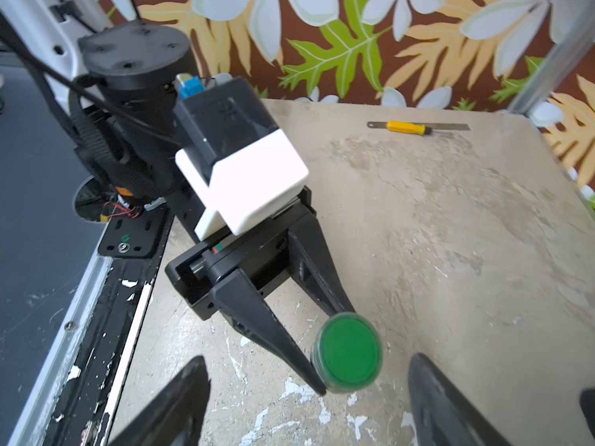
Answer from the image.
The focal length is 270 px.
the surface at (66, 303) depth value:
0.343m
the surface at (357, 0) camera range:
0.468m
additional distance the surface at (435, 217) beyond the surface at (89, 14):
0.246m
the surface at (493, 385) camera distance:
0.311m
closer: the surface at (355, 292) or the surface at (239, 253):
The surface at (239, 253)
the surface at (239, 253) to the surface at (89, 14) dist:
0.188m
